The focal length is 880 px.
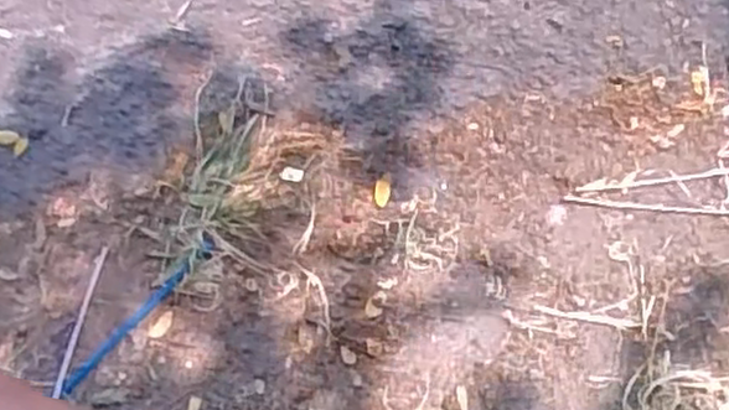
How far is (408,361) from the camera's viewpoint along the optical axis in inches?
38.16

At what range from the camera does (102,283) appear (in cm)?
110.6

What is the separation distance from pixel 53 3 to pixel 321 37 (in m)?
0.418

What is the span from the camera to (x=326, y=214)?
110.4 cm

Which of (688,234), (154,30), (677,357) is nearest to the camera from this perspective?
(677,357)

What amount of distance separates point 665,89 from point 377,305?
0.478 metres

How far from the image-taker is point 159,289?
107.7 cm

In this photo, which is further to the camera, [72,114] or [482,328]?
[72,114]

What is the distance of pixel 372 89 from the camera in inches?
46.45

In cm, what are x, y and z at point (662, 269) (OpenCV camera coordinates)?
(34.6, 7.5, 98.5)

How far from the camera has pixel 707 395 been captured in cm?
86.7

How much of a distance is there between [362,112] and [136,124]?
0.988ft

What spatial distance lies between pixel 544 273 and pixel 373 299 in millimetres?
202

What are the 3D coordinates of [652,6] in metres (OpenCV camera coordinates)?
(0.396, -0.273, 1.164)

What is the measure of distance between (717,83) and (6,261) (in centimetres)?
93.7

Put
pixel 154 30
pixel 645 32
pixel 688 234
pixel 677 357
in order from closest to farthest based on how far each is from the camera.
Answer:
pixel 677 357 < pixel 688 234 < pixel 645 32 < pixel 154 30

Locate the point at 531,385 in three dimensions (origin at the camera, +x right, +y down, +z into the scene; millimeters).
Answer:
(180, 194, 927)

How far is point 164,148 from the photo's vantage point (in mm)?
1186

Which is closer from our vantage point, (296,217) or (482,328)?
(482,328)

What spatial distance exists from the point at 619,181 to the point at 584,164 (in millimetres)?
51

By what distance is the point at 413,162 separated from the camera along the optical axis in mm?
1138

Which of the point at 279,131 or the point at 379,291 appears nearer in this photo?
the point at 379,291

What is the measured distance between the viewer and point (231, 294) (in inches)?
41.51
